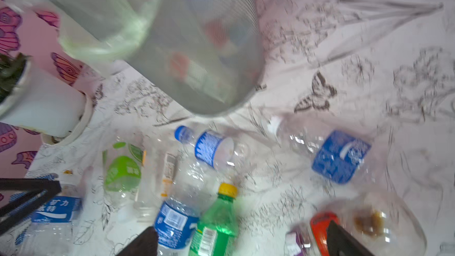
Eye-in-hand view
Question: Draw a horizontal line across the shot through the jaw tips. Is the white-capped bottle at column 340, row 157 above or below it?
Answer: above

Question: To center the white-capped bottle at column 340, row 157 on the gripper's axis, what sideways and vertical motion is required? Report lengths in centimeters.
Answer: 12.2 cm to the right; 3.2 cm down

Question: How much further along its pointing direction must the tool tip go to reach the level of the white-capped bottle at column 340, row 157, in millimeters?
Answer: 125 mm

